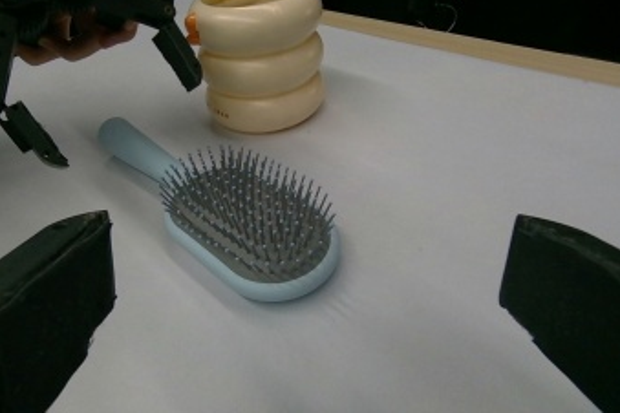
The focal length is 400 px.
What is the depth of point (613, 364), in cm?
6.8
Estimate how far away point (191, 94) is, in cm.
39.9
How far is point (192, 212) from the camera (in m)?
0.227
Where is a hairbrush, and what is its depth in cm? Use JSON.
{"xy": [249, 218], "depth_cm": 21.3}
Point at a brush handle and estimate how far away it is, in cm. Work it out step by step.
Pixel: (128, 143)
Endpoints: (126, 161), (145, 135)
Span in the image = sqrt((145 - 126)^2 + (161 - 135)^2) = 32 px
Real span: about 2.5 cm
Depth = focal length * real span / span in the image = 400 * 2.5 / 32 = 31.2 cm
